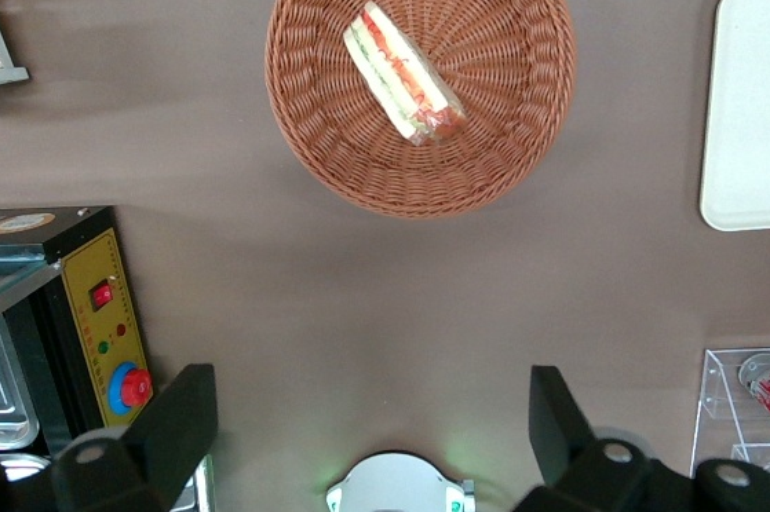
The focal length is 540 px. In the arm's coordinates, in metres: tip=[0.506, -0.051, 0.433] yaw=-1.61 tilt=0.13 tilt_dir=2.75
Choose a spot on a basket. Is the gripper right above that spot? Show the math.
Basket: pixel (517, 139)
Where the gripper would land: (421, 136)
Offset right in the picture ≈ 0.099 m
Offset up in the picture ≈ 0.002 m
Picture right, in the arm's axes = (cos(yaw), sin(yaw)) = (cos(-1.61), sin(-1.61)) = (-0.039, -0.999)
Picture up, in the arm's axes = (-sin(yaw), cos(yaw)) = (0.999, -0.039)
Move = offset right × picture right + offset up × picture up = 0.099 × (-0.039, -0.999) + 0.002 × (0.999, -0.039) = (-0.002, -0.099) m
Target = tip + move = (0.506, -0.051) + (-0.002, -0.099) = (0.504, -0.150) m
Distance to move = √((-0.002)² + (-0.099)²) = 0.099 m
Lined up (within 0.02 m)? 0.099 ≥ 0.02, so no
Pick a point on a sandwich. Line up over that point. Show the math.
Sandwich: pixel (402, 72)
Where the gripper would land: (421, 136)
Offset right in the picture ≈ -0.012 m
Offset up in the picture ≈ 0.074 m
Picture right, in the arm's axes = (cos(yaw), sin(yaw)) = (cos(-1.61), sin(-1.61)) = (-0.039, -0.999)
Picture up, in the arm's axes = (-sin(yaw), cos(yaw)) = (0.999, -0.039)
Move = offset right × picture right + offset up × picture up = -0.012 × (-0.039, -0.999) + 0.074 × (0.999, -0.039) = (0.074, 0.009) m
Target = tip + move = (0.506, -0.051) + (0.074, 0.009) = (0.580, -0.042) m
Distance to move = √(0.074² + 0.009²) = 0.075 m
Lined up before the move (within 0.02 m)? 0.075 ≥ 0.02, so no
